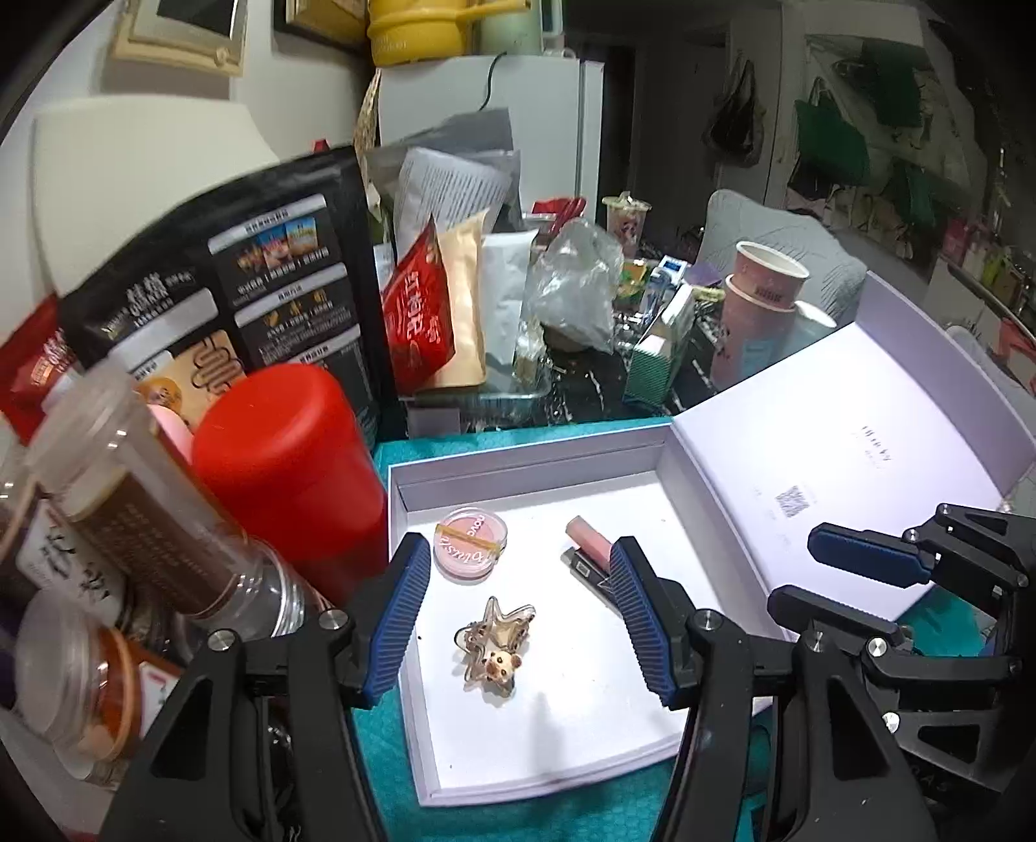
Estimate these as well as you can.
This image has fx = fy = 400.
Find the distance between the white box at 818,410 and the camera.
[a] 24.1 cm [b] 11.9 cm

[a]

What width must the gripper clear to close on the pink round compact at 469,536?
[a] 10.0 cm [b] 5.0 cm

[b]

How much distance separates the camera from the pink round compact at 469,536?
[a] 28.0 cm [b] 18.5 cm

[a]

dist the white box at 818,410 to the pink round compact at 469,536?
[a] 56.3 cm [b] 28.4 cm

[b]

